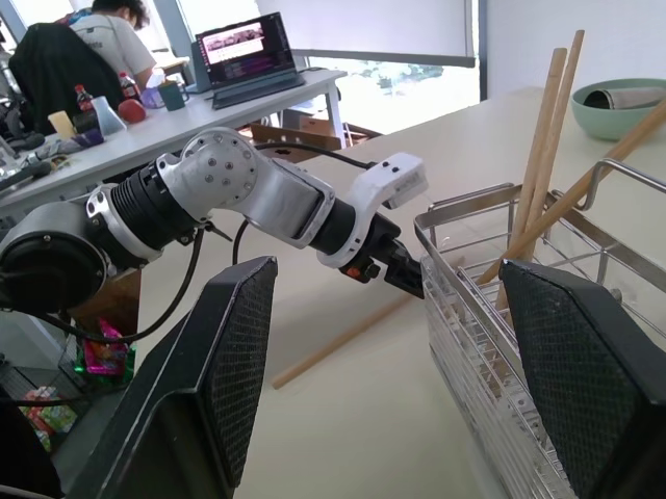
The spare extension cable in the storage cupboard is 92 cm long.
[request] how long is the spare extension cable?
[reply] The spare extension cable is 92 cm long.
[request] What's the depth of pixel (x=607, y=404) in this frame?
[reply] about 6.2 cm
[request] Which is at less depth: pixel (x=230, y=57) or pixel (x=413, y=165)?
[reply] pixel (x=413, y=165)
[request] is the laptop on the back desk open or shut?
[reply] The laptop is open with its screen on.
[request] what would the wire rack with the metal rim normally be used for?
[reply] holding or draining utensils and dishes
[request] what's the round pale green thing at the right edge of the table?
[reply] a bowl
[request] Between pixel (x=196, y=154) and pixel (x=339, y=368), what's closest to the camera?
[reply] pixel (x=196, y=154)
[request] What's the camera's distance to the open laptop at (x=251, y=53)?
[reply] about 150.3 cm
